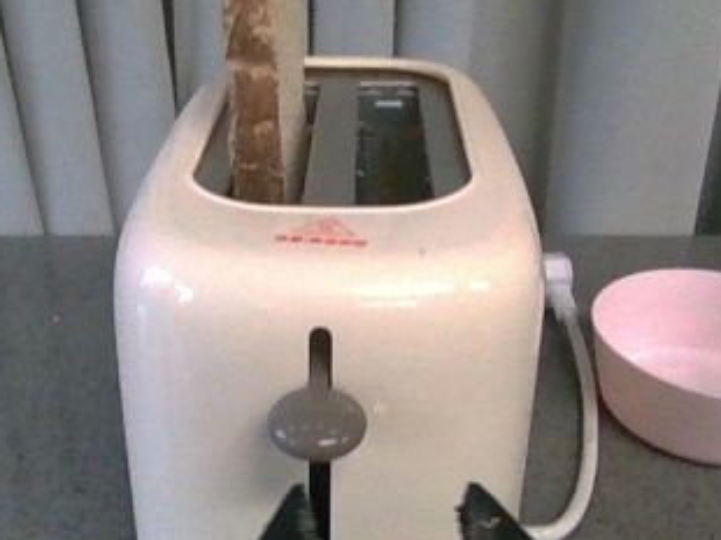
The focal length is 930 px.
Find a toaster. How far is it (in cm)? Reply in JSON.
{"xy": [336, 340], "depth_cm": 23.5}
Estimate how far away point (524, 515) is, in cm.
38.1
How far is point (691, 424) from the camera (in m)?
0.392
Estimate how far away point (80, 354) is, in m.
0.495
